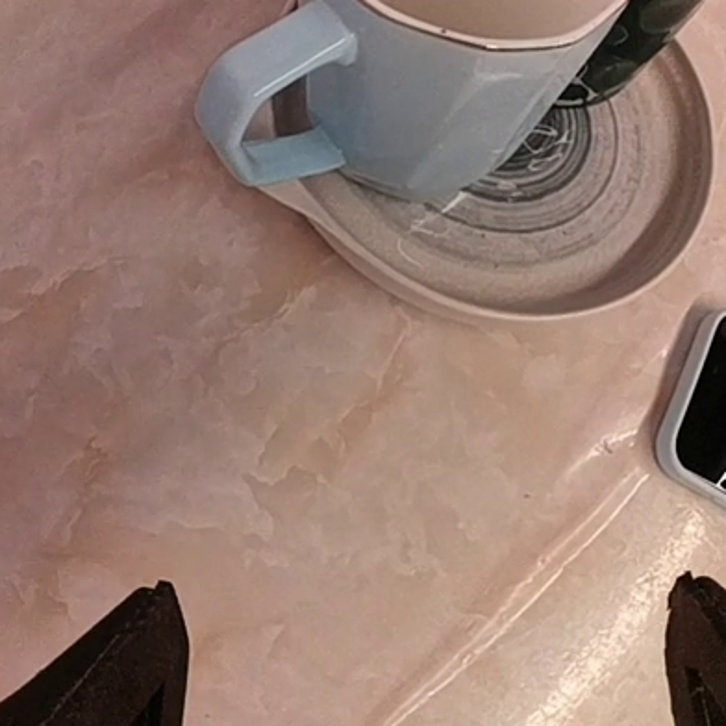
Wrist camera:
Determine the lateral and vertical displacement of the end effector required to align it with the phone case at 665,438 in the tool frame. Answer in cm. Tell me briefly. It's 9.6 cm right and 6.4 cm down.
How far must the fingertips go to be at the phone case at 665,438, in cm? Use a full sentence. The Euclidean distance from the gripper fingertips to the phone case at 665,438 is 17.0 cm.
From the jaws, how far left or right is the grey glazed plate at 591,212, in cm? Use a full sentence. The horizontal offset in the image from the tool tip to the grey glazed plate at 591,212 is 6.9 cm right.
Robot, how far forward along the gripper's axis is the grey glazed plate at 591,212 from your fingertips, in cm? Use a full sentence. Projected onto the approach axis, the distance from the fingertips to the grey glazed plate at 591,212 comes to 17.6 cm.
